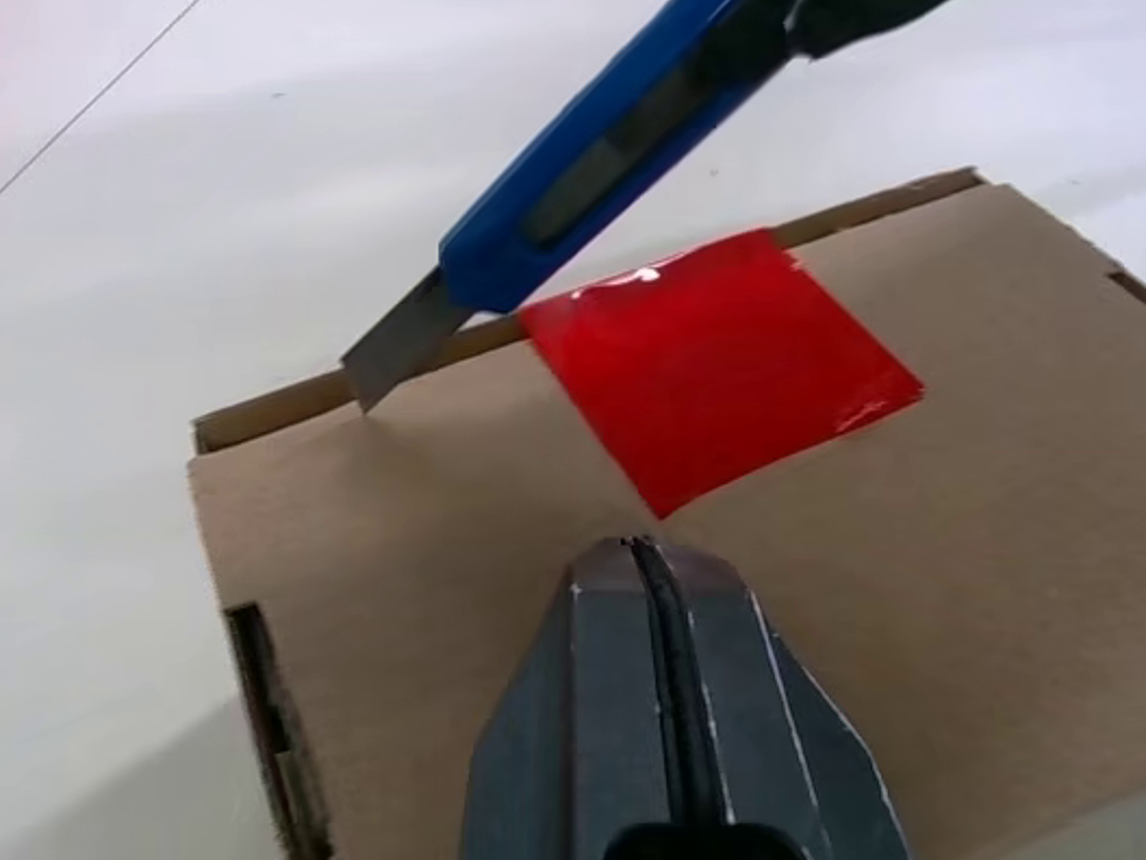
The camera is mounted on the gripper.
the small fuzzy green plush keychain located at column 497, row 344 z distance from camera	No small fuzzy green plush keychain visible
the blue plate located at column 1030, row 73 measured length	Not visible
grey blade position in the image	column 398, row 344
